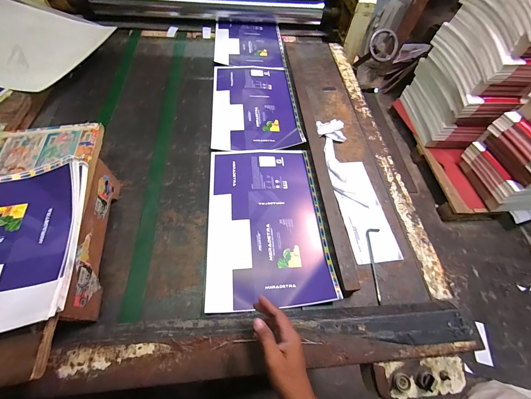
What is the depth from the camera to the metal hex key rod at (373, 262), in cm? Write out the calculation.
Edge pixels: (376, 228), (378, 305)
Actual size across the view ≈ 18.5 cm
Size in pixels = √((378 - 376)² + (305 - 228)²) = 77 px
Focal length ≈ 240 px
Distance = focal length · actual size / size in pixels = 240 · 18.5 / 77 = 57.7 cm
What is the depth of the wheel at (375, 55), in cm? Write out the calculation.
Edge pixels: (383, 28), (383, 62)
Actual size across the view ≈ 14.3 cm
Size in pixels = 62 - 28 = 34 px
Distance = focal length · actual size / size in pixels = 240 · 14.3 / 34 = 100.9 cm
